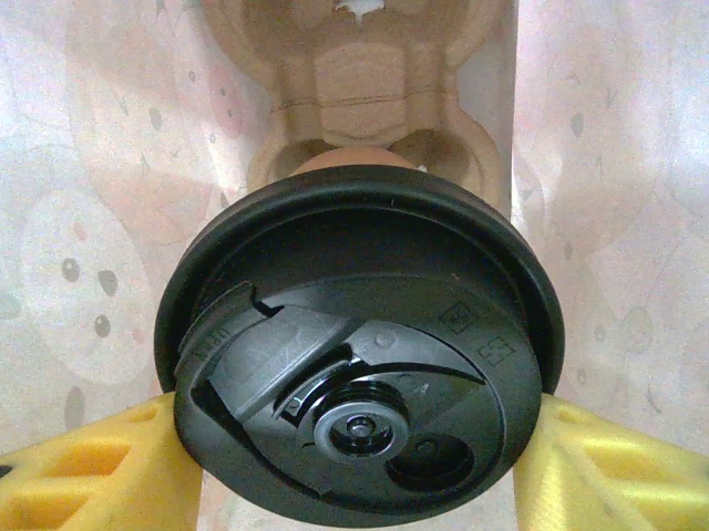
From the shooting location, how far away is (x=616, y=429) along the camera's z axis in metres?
0.074

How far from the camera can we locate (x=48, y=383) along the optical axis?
8.0cm

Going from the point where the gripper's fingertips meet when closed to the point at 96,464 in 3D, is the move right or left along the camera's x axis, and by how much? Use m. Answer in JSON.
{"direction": "left", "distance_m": 0.044}

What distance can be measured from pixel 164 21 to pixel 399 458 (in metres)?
0.137

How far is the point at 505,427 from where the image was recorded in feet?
0.248

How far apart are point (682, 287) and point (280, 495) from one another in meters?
0.098

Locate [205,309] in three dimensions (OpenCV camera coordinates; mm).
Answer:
(-25, 7, 74)

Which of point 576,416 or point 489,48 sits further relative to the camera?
point 489,48

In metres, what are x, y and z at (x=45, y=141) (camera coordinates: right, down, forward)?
(-0.057, -0.023, 0.081)

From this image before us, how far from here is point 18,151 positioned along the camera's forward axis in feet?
0.245

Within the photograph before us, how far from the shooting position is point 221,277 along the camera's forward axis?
0.257ft

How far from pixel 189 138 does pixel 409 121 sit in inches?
3.28

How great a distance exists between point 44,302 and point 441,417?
2.95 inches

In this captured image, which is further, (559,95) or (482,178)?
(482,178)

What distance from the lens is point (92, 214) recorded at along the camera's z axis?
0.095 m

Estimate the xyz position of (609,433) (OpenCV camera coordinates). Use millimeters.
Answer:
(44, 29, 74)

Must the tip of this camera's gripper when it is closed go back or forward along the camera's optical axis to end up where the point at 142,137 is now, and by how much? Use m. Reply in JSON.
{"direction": "forward", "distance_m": 0.025}

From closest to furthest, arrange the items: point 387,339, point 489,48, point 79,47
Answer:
1. point 387,339
2. point 79,47
3. point 489,48

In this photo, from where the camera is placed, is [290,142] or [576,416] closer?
[576,416]

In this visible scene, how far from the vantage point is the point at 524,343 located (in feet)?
0.228

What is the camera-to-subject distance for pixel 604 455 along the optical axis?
2.80 inches

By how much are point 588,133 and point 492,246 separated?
0.253 feet

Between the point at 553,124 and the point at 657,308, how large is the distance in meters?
0.071

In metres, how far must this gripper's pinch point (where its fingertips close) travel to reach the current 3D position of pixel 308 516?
0.021

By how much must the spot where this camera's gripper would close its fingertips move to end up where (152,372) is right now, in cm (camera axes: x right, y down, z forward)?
(-5.4, -0.5, 2.1)

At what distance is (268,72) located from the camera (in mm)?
164

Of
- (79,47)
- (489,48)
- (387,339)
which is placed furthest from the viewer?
(489,48)
